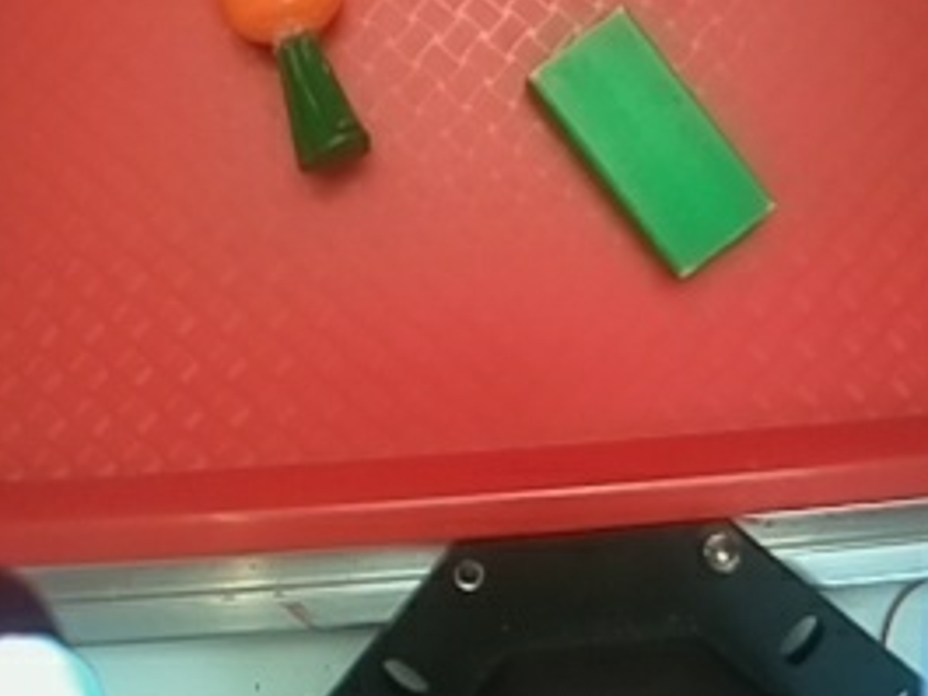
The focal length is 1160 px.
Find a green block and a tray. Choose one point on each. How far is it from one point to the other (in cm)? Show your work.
Green block: pixel (653, 145), depth ≈ 28.0 cm
Tray: pixel (485, 491), depth ≈ 26.8 cm
Gap across the image ≈ 9.1 cm
Depth gap = 28.0 - 26.8 = 1.2 cm
Distance = sqrt(gap across the image^2 + depth gap^2) = sqrt(9.1^2 + 1.2^2) = 9.2 cm
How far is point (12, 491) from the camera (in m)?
0.278
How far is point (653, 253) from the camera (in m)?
0.287
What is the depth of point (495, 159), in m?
0.288
